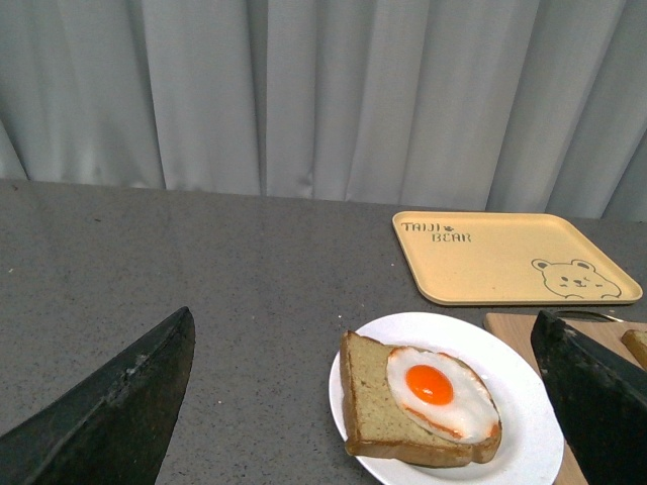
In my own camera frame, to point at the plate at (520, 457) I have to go down.
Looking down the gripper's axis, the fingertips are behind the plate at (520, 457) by 12.0 centimetres.
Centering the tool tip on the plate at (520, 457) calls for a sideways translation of 15.2 centimetres right.
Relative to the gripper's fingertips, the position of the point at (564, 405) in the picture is lower.
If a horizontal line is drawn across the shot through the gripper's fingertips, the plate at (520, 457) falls below it.
